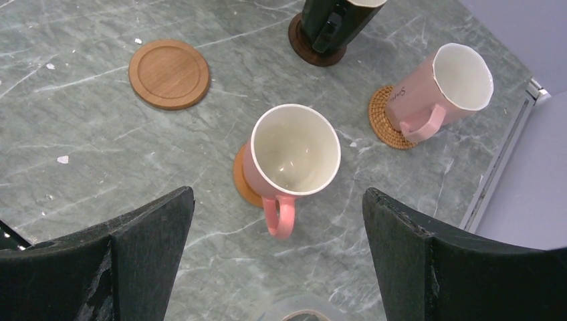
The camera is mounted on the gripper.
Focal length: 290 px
- the spot at pixel (83, 260) distance from viewpoint: 7 cm
- proximity winner the spot at pixel (130, 152) vs the spot at pixel (256, 129): the spot at pixel (256, 129)
- the spot at pixel (249, 176) camera depth: 28 cm
- camera depth of the spot at pixel (92, 249): 7 cm
- range to the spot at pixel (267, 114): 25 cm
- depth to the spot at pixel (190, 58): 35 cm
- distance from the spot at pixel (267, 114) to the spot at pixel (249, 176): 7 cm
